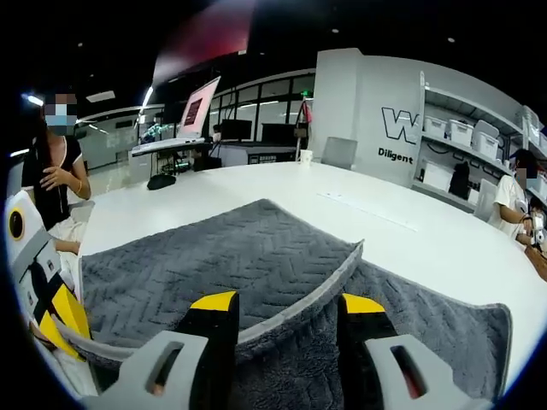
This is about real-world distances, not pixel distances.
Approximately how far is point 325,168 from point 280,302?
900mm

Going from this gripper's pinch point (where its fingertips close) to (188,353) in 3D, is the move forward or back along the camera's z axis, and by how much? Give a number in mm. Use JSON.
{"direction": "back", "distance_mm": 86}

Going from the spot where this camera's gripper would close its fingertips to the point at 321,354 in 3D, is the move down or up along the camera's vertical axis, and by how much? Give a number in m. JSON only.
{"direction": "down", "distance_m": 0.053}

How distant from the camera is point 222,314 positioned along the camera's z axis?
0.239ft

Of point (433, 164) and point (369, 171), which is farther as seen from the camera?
point (369, 171)

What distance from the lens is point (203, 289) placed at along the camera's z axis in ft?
0.501

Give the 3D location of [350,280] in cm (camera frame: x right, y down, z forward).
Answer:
(7.7, 7.7, 18.6)

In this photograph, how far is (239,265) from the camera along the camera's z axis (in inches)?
7.60

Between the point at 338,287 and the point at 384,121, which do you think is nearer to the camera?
the point at 338,287

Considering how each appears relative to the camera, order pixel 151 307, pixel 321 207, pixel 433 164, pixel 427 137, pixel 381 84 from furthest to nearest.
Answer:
1. pixel 381 84
2. pixel 433 164
3. pixel 427 137
4. pixel 321 207
5. pixel 151 307

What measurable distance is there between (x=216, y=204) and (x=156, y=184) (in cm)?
24.1

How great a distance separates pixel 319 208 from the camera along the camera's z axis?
39.2 cm

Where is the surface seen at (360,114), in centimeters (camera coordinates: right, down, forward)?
(113.0, -146.1, 219.4)

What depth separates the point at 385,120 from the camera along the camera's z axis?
2.004 meters

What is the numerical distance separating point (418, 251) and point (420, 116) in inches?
73.90

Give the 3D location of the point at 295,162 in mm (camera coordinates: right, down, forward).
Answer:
(71, -299, 1035)

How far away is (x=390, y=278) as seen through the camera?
0.187m

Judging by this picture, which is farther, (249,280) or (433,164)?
(433,164)

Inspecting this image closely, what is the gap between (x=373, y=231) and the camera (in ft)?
1.012

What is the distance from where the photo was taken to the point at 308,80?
2.967 m

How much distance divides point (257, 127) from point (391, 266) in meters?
4.531

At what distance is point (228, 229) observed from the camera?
26.0 cm

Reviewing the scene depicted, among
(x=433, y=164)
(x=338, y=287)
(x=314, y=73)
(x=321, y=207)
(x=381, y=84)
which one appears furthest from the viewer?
(x=314, y=73)

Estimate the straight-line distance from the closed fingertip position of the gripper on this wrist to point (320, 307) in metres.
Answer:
0.040

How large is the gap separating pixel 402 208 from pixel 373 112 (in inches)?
91.93

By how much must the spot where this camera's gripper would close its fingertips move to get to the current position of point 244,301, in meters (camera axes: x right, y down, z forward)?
(-0.046, 0.025, 0.021)

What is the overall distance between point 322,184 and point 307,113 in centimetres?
228.6
